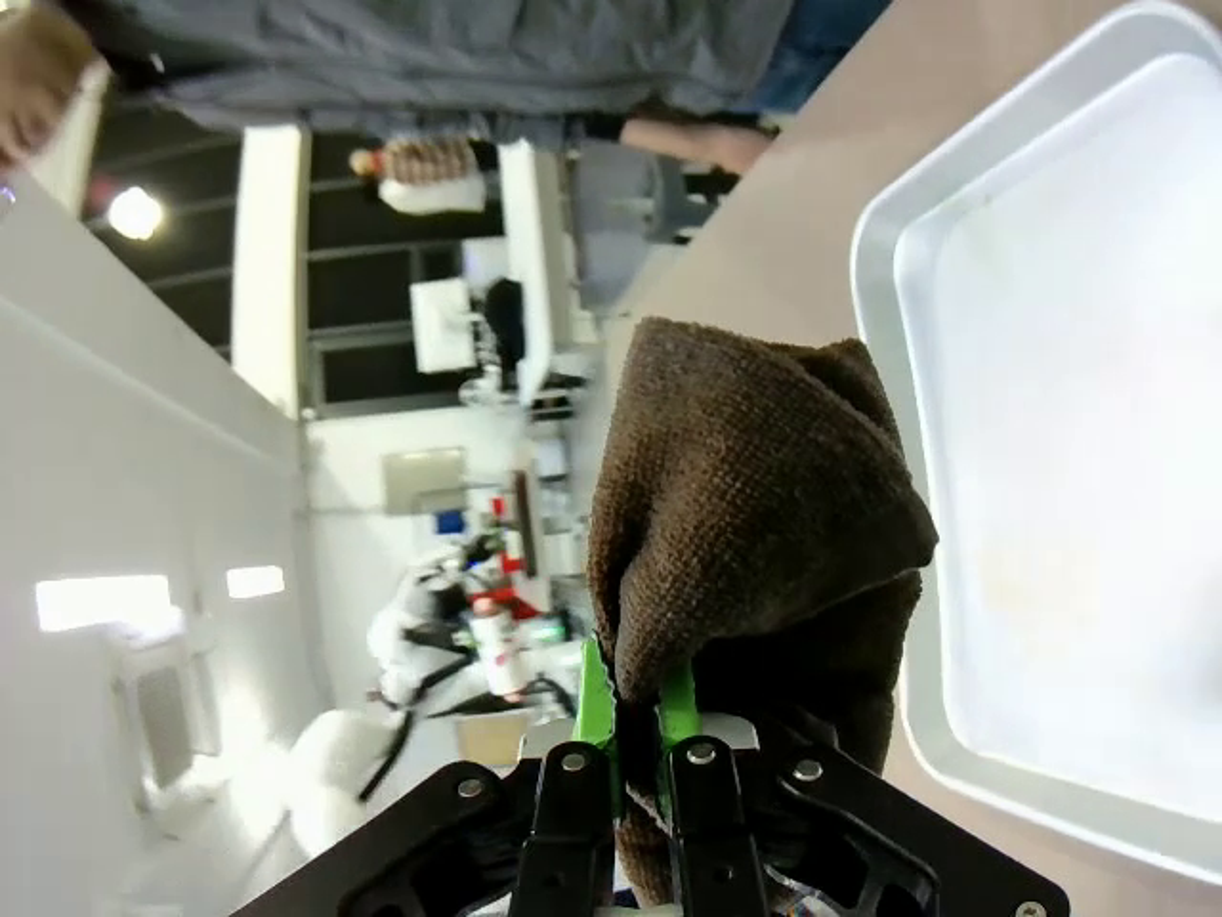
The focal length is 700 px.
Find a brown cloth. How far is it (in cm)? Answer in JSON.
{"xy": [760, 530], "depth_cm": 11.8}
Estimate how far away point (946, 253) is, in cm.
36.4
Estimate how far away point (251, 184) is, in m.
5.202
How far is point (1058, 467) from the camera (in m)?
0.301
